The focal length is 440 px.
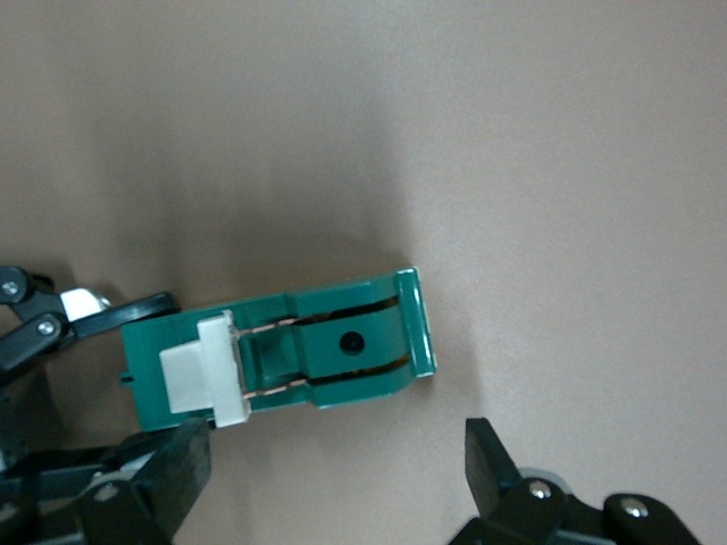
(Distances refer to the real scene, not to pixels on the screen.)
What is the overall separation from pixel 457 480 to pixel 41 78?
0.860ft

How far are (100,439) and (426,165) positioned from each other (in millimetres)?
195

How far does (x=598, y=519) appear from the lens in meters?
0.099

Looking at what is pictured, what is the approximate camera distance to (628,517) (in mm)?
92

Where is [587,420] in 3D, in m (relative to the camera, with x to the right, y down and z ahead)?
(0.100, 0.066, 0.198)

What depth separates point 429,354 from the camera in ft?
0.572

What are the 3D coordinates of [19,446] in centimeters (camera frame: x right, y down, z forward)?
(-13.4, 6.7, 16.8)

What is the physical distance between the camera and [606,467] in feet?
0.650

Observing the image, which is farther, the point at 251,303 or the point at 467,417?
the point at 467,417

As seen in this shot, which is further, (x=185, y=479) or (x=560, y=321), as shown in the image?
(x=560, y=321)

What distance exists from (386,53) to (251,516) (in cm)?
21.9

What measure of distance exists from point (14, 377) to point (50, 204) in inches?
3.02

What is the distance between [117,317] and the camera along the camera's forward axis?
0.173 m

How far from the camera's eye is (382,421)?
0.653 ft

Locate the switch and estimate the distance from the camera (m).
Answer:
(331, 353), 0.152 m

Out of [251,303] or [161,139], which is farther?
[161,139]

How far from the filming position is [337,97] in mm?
196

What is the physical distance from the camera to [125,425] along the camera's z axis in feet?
0.656
